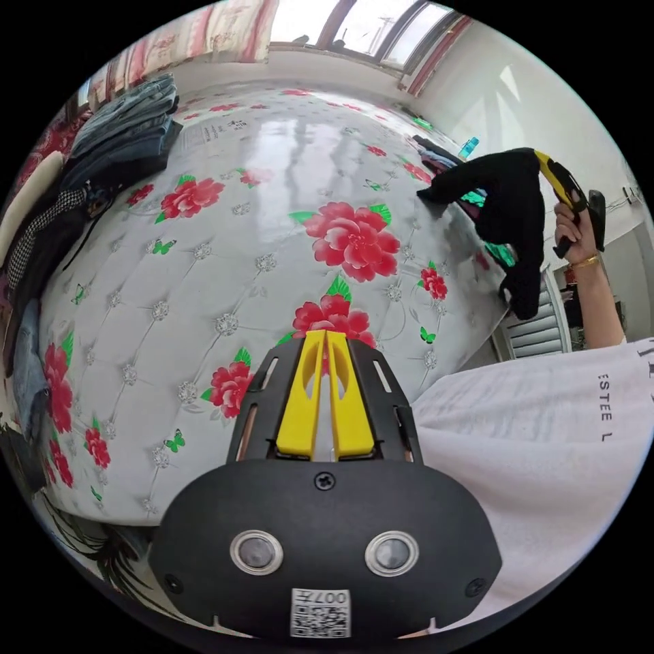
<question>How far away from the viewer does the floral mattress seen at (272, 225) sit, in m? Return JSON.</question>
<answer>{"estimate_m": 0.339}</answer>
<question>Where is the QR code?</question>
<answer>The QR code is on the black body of the gripper, at the bottom of the picture.</answer>
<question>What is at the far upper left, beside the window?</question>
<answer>a patterned curtain</answer>
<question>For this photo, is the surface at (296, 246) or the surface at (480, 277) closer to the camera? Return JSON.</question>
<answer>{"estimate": "surface at (296, 246)"}</answer>
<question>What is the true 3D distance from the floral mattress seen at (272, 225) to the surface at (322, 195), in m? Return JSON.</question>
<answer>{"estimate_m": 0.159}</answer>
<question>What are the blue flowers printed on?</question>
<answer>The large printed flowers are red, not blue, and they are on the white glossy surface.</answer>
